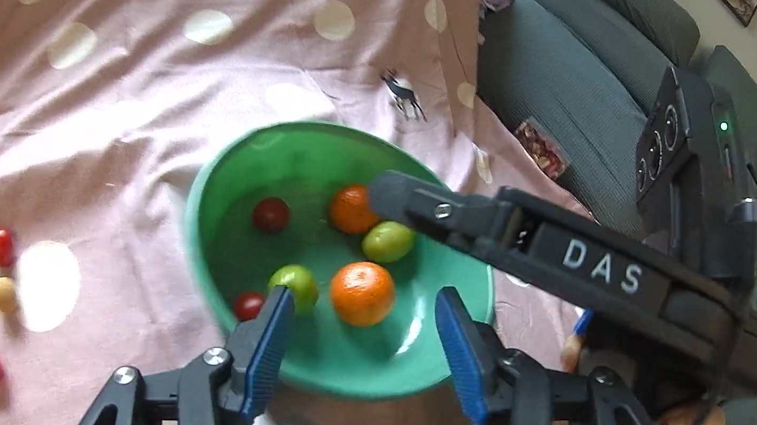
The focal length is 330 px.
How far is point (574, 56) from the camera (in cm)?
59.5
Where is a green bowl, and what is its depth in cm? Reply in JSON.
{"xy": [301, 162], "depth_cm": 26.7}
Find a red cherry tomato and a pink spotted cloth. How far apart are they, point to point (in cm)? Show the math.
Red cherry tomato: pixel (271, 215), depth ≈ 24.4 cm
Pink spotted cloth: pixel (111, 50), depth ≈ 26.1 cm
Difference in the image plane ≈ 30.3 cm
Depth difference = 26.1 - 24.4 = 1.7 cm
Distance = √(difference in the image plane² + depth difference²) = √(30.3² + 1.7²) = 30.3 cm
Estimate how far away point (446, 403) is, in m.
0.221
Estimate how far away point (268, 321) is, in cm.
9.0
